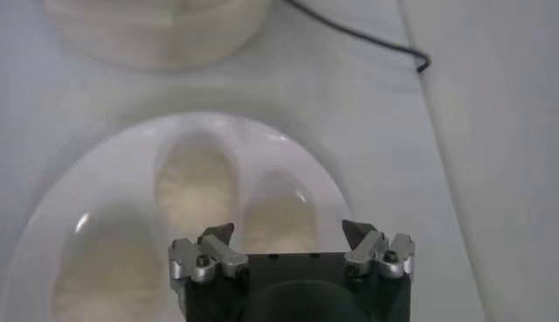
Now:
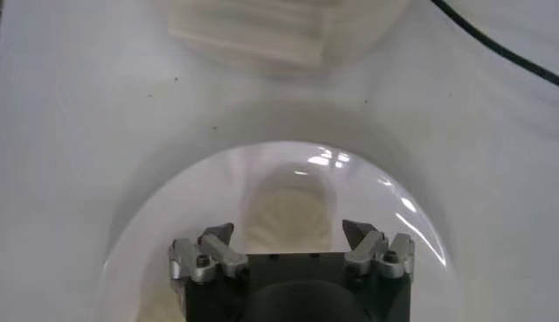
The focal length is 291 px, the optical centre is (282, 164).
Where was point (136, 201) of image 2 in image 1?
[53, 175]
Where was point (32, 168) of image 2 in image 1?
out of view
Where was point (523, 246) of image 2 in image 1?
[398, 168]
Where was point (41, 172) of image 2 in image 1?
out of view
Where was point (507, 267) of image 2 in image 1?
[389, 185]
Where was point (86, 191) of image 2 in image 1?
[0, 172]
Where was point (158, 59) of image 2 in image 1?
[65, 55]
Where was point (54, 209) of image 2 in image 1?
out of view
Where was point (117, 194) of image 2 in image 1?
[33, 171]
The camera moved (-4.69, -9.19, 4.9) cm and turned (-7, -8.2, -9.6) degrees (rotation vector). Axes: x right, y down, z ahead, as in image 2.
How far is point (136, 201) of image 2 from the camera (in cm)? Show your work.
In image 1: (53, 175)
Lens distortion: small
With the camera's turn undone = (53, 175) rotated by (7, 8.2, 9.6) degrees = (116, 108)
Parallax in y = 108 - 201 = -93 px
Pixels from centre = 108 - 164 = -56 px
Depth = (focal length · move down - pixels from centre · move ahead) / parallax = (291 · (-9.19) - (-56) · 4.9) / (-93) = (-2674.29 - (-274.4)) / (-93) = -2399.89 / (-93) = 25.8 cm
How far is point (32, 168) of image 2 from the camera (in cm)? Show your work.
In image 1: out of view, so can't triangulate
Depth ≈ 24.9 cm
